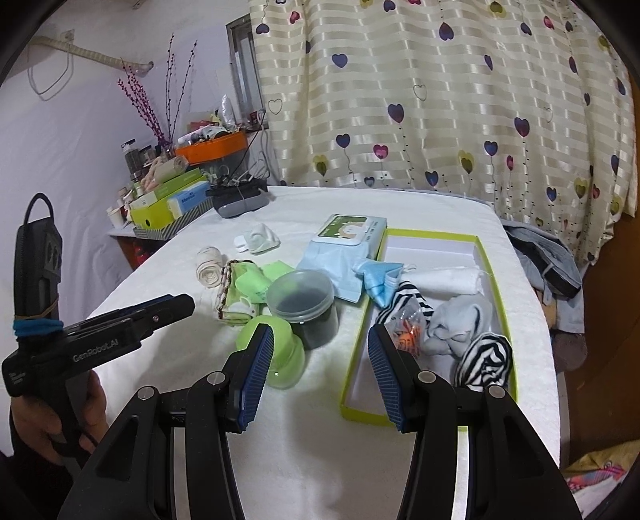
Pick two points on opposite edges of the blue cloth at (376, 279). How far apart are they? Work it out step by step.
Real size ≈ 4.4 cm
Edges: (374, 303), (379, 261)
Size in the image = √((379 - 374)² + (303 - 261)²) = 42 px
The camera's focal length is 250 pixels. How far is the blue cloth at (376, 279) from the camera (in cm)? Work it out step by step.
Depth = focal length × real size / size in the image = 250 × 4.4 / 42 = 26.2 cm
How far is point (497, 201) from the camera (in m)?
0.615
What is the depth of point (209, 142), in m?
0.748
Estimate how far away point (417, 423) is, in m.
0.062
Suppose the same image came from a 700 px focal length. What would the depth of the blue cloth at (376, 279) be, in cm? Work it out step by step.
Depth = focal length × real size / size in the image = 700 × 4.4 / 42 = 73.3 cm
